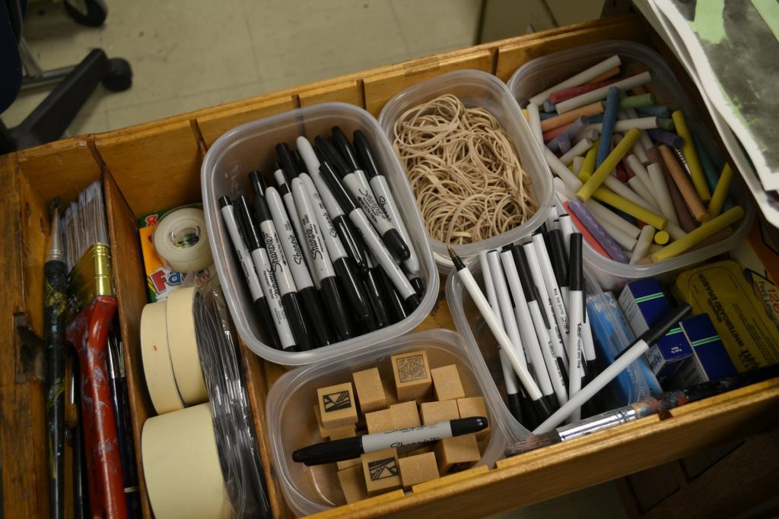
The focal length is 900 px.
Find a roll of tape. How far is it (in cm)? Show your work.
Position in the image: (186, 347)
Edges: (177, 289), (193, 404)
Size in pixels = sqrt((193 - 177)**2 + (404 - 289)**2) = 116 px
True size ~ 8.0 cm
Distance from the camera = focal length * true size / size in pixels = 900 * 8.0 / 116 = 62.1 cm
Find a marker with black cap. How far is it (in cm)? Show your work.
Position in the image: (576, 320)
Edges: (574, 421), (576, 232)
Size in pixels = sqrt((576 - 574)**2 + (421 - 232)**2) = 189 px
True size ~ 13.1 cm
Distance from the camera = focal length * true size / size in pixels = 900 * 13.1 / 189 = 62.4 cm
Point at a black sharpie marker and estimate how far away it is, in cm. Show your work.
Position in the image: (387, 441)
Edges: (292, 458), (488, 422)
Size in pixels = sqrt((488 - 292)**2 + (458 - 422)**2) = 199 px
True size ~ 13.2 cm
Distance from the camera = focal length * true size / size in pixels = 900 * 13.2 / 199 = 59.7 cm
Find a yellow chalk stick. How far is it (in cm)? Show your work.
Position in the image: (691, 156)
Edges: (676, 110), (707, 200)
Size in pixels = sqrt((707 - 676)**2 + (200 - 110)**2) = 95 px
True size ~ 7.1 cm
Distance from the camera = focal length * true size / size in pixels = 900 * 7.1 / 95 = 67.3 cm
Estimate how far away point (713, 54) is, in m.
0.583
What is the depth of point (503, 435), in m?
0.601
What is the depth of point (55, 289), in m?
0.639
